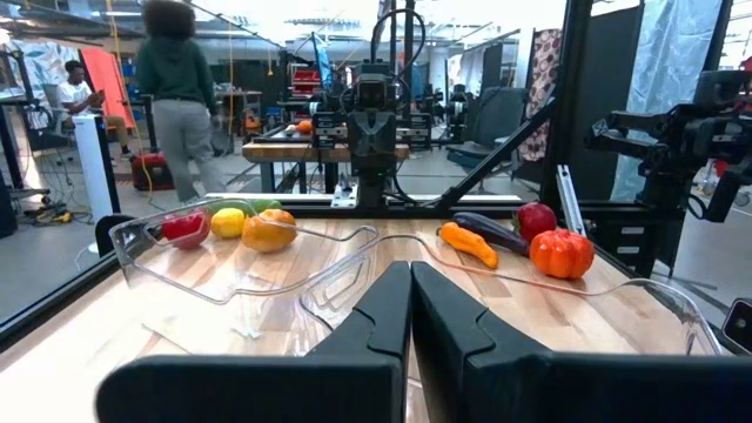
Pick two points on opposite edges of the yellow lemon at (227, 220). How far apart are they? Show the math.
Physical span ~ 5.0 cm
Edge pixels: (227, 208), (227, 237)
Apparent span = 237 - 208 = 29 px
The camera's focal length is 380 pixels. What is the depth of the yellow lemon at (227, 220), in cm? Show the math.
Depth = focal length * physical span / apparent span = 380 * 5.0 / 29 = 65.5 cm
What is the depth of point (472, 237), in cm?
59.7
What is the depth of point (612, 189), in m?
3.23
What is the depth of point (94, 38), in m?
3.93
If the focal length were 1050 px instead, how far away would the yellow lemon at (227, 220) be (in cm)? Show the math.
Depth = focal length * physical span / apparent span = 1050 * 5.0 / 29 = 181.0 cm
